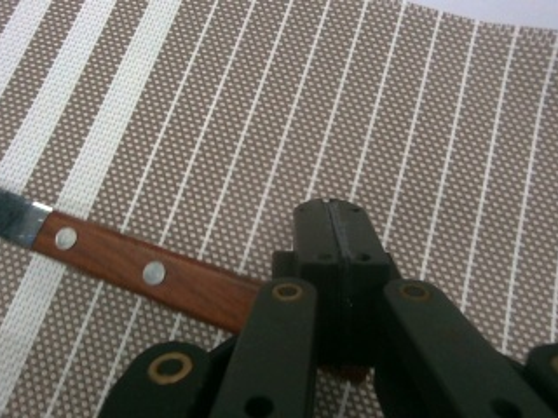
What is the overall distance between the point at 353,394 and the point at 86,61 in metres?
0.136

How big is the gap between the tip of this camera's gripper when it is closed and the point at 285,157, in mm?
27

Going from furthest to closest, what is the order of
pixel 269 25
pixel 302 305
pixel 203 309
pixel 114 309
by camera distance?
pixel 269 25
pixel 114 309
pixel 203 309
pixel 302 305

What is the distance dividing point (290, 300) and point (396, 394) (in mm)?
26

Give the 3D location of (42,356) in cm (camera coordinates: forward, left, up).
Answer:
(11.1, 6.8, -4.3)

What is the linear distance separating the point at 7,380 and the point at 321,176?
10.9cm

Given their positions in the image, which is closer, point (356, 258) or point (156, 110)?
point (356, 258)

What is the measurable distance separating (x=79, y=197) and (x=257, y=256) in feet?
0.196

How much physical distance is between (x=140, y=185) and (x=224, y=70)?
4.8 cm

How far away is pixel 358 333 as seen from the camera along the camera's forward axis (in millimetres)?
76

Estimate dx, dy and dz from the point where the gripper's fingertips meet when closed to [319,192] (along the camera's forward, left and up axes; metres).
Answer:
(0.007, -0.001, 0.012)

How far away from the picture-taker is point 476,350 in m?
0.053

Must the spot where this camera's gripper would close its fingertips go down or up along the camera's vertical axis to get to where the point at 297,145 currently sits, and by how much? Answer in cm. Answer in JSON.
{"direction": "up", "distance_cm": 2.7}

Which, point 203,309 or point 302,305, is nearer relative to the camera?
point 302,305

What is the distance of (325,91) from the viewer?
0.416ft

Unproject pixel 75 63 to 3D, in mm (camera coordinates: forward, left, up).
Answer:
(133, 71, 51)

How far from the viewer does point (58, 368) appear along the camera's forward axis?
0.360 ft

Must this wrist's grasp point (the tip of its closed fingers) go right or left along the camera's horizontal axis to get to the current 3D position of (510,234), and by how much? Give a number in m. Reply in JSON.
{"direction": "right", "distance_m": 0.059}

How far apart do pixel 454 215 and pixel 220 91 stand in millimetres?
86

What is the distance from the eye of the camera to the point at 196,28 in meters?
0.135

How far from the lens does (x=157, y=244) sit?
117 mm

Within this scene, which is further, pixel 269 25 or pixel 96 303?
pixel 269 25

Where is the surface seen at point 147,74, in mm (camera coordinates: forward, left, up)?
(131, 45, 46)

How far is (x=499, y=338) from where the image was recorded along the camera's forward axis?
0.107 meters

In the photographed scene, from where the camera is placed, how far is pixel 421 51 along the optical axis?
0.129 metres

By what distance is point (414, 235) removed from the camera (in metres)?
0.115

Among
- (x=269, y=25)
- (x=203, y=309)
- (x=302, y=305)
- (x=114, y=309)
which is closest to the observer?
(x=302, y=305)
